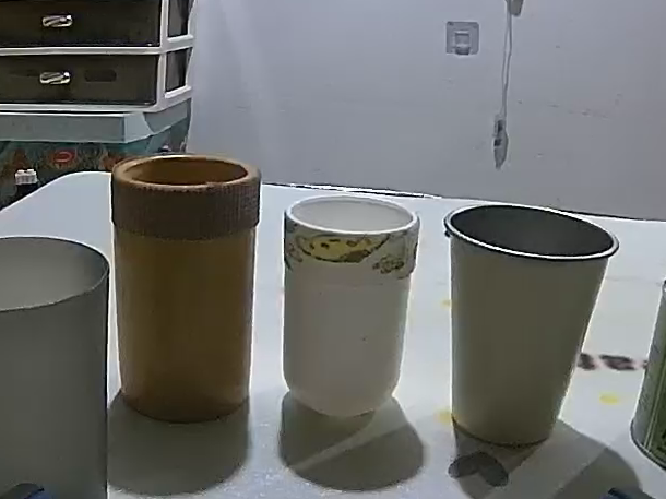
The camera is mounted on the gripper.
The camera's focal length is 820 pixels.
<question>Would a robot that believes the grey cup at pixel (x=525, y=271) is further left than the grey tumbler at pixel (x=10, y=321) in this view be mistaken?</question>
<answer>yes</answer>
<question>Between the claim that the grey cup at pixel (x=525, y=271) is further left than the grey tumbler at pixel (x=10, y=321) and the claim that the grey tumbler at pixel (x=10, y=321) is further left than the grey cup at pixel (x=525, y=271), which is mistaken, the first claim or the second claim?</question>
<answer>the first claim</answer>
